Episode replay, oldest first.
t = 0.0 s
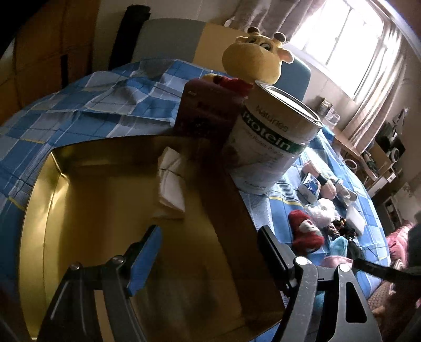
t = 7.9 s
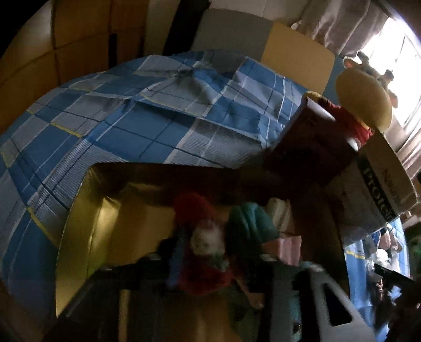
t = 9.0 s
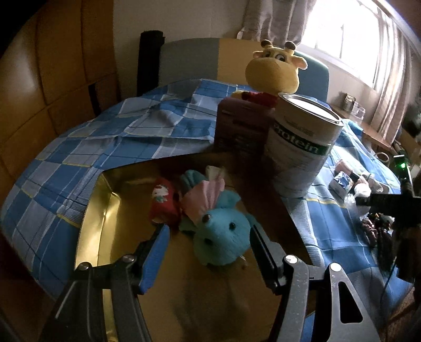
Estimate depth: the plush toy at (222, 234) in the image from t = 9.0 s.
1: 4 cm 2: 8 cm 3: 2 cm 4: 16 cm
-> 4
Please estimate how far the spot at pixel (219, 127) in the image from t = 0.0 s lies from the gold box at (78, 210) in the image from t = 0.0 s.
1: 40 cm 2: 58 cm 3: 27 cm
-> 3
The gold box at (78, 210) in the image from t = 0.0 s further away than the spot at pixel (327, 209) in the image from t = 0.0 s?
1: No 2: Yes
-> 1
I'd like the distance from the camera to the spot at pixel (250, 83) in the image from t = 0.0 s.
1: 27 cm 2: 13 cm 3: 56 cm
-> 1
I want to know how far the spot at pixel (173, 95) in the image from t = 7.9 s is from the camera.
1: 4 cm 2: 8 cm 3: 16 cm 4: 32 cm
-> 4
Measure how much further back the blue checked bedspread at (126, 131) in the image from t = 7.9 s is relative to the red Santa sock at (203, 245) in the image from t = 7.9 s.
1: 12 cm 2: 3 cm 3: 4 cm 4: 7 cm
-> 1
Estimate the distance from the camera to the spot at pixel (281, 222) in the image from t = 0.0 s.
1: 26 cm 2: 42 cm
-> 1
